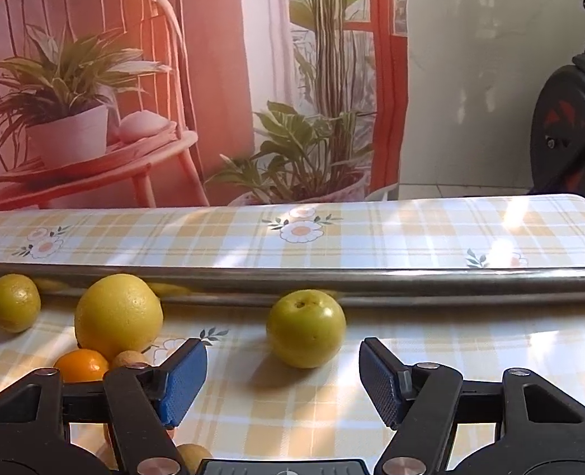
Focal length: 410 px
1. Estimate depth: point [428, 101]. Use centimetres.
122.5 centimetres
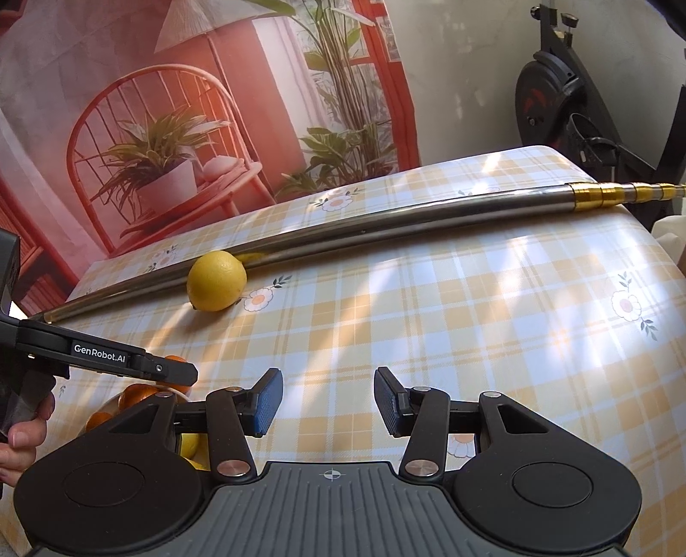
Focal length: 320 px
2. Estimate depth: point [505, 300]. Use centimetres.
21.2 centimetres
